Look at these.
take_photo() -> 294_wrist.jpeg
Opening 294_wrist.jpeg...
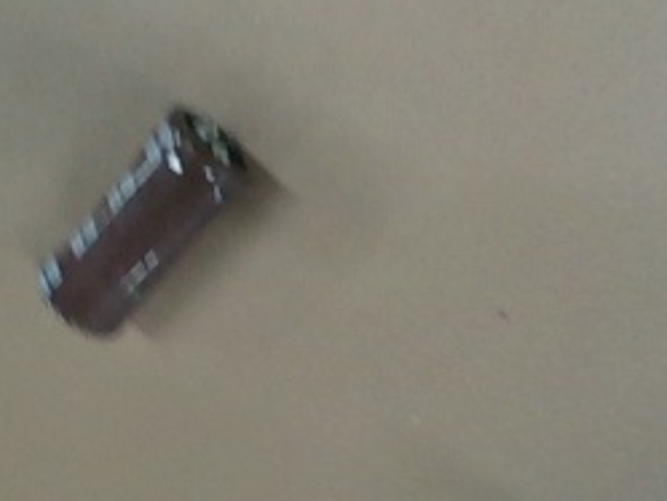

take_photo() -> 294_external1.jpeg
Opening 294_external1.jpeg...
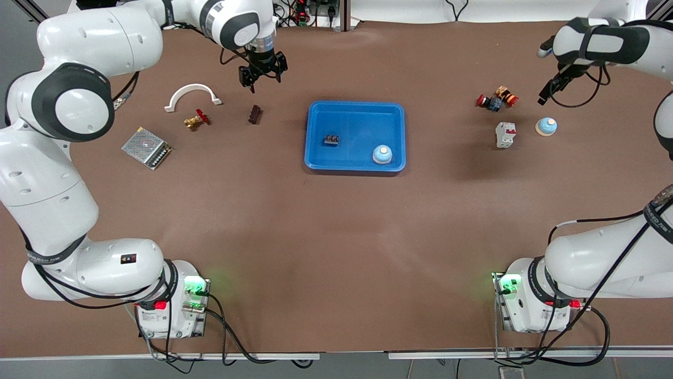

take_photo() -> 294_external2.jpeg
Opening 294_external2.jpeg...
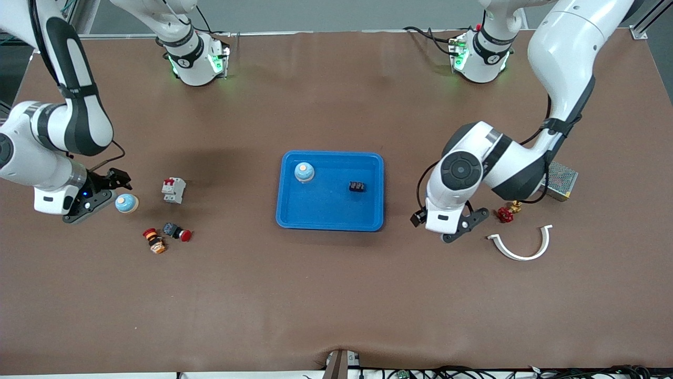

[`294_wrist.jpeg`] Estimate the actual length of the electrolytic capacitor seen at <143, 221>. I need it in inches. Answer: 2.6 in.
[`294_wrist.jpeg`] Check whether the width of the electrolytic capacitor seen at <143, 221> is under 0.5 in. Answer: No.
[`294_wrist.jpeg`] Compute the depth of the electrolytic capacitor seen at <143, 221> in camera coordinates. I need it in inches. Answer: 10.6 in.
